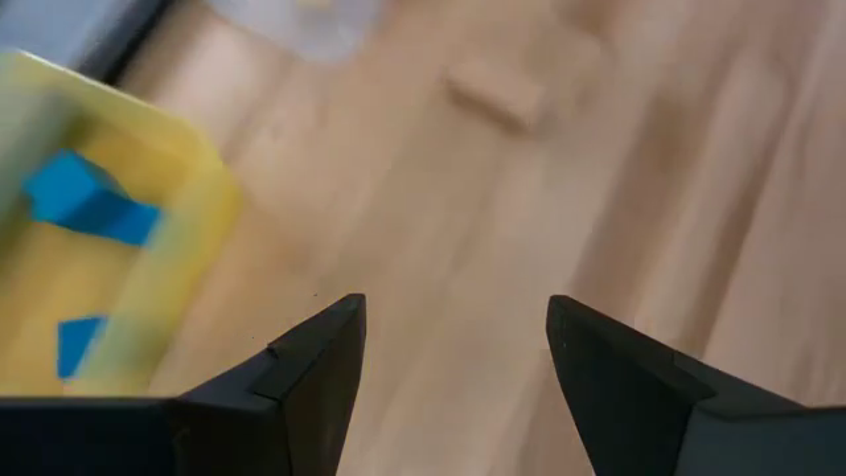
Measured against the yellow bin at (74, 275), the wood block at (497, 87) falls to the right in the image.
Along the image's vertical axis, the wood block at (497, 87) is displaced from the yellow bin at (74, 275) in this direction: up.
